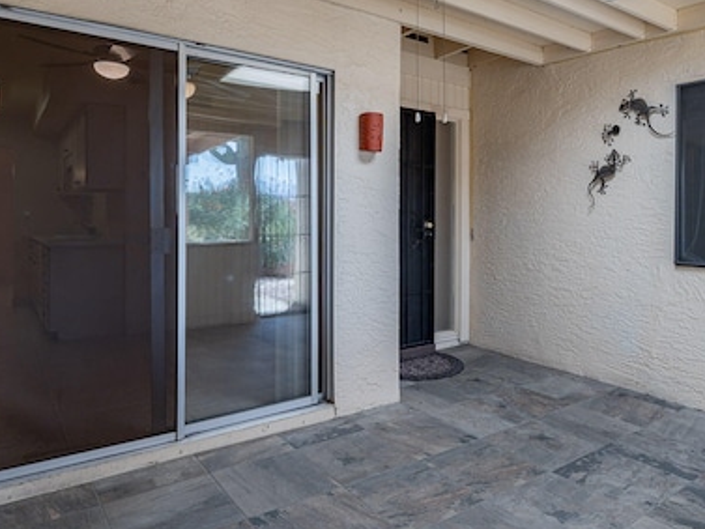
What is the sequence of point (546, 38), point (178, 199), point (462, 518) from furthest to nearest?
point (546, 38)
point (178, 199)
point (462, 518)

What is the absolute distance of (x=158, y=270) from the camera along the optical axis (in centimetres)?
274

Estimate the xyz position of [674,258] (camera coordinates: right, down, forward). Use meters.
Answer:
(2.24, -0.04, 3.54)

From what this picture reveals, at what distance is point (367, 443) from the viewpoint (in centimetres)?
305

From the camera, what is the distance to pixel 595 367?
4095 mm

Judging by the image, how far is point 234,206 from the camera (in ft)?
9.71

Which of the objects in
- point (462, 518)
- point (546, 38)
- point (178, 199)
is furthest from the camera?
point (546, 38)

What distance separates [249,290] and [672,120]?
10.0ft

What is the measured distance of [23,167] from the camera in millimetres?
2366

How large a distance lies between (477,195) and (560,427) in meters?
2.38

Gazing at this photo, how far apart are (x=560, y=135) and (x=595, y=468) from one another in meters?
2.59

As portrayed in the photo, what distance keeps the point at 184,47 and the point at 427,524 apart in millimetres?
2555

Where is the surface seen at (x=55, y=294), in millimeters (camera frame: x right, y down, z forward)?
(-1365, 127, 2514)

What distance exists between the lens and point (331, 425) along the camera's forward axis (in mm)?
3295

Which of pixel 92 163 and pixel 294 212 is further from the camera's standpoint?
pixel 294 212

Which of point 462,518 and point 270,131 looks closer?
point 462,518

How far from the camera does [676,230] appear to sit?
350cm

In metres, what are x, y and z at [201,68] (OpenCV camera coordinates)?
(-0.81, -1.06, 2.78)

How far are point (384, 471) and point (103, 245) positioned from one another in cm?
178

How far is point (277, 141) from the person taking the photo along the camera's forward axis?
3090 mm

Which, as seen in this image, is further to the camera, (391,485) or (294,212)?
(294,212)

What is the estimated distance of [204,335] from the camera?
9.68 feet

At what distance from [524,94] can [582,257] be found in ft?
4.98
